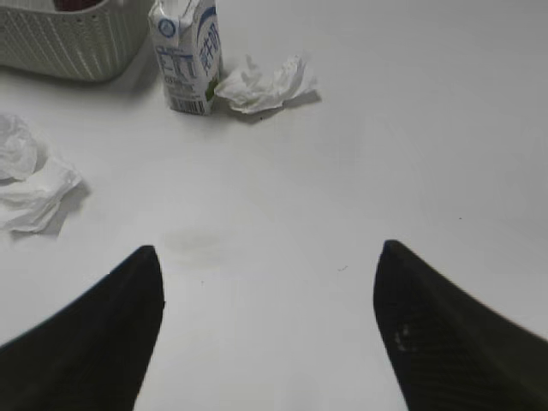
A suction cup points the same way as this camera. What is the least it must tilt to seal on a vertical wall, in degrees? 63
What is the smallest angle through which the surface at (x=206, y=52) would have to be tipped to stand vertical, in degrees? 6
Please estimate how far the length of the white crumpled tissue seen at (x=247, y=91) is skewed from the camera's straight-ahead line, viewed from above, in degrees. 58
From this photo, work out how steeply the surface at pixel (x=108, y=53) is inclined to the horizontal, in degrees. 78
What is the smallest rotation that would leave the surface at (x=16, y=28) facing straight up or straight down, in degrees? 85
